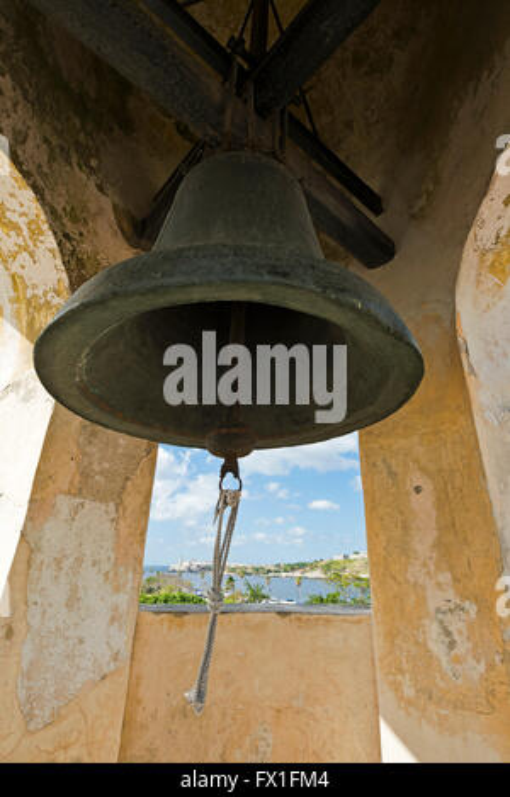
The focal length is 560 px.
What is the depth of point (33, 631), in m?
1.67
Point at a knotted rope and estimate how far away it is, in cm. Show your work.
Pixel: (216, 587)
Edges: (196, 712), (237, 474)
Span in the image = sqrt((237 - 196)**2 + (712 - 474)**2) = 242 px
Real span ~ 52.7 cm
Depth = focal length * real span / span in the image = 560 * 52.7 / 242 = 122.0 cm
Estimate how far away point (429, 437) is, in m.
1.76
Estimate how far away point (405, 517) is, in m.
1.79
